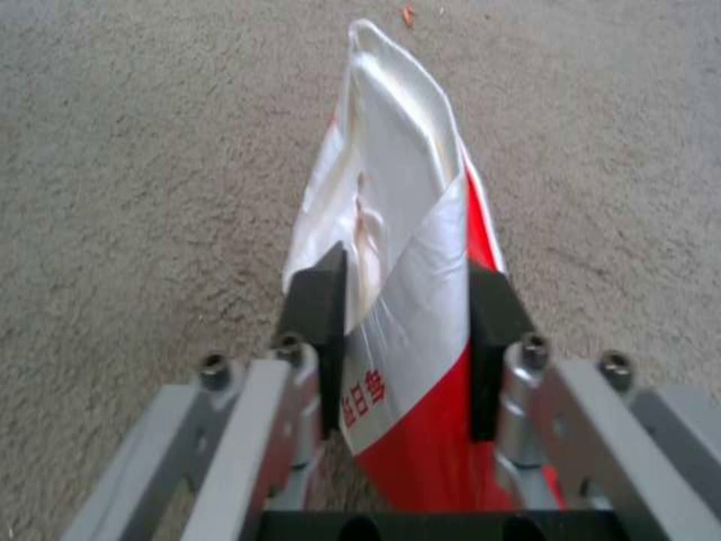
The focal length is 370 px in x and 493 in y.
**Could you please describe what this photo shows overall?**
A two-fingered gripper with metal links and black pads reaches in from the bottom of the view. Between its fingers is a crumpled, shiny white and red item with some red printed characters on it. The background is a plain greyish-beige textured surface, with a small orange-red bit near the top.

**Could you estimate how far the carpet at (150,151) is from the camera? [cm] Number only.**
18.5

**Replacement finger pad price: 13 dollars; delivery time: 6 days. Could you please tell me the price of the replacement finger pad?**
The replacement finger pad costs 13 dollars.

**What's the z-distance of the point at (409,300) from the camera? [cm] Number only.**
10.4

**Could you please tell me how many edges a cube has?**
A cube has 12 edges.

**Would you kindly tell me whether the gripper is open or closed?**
Partly open, around an item.

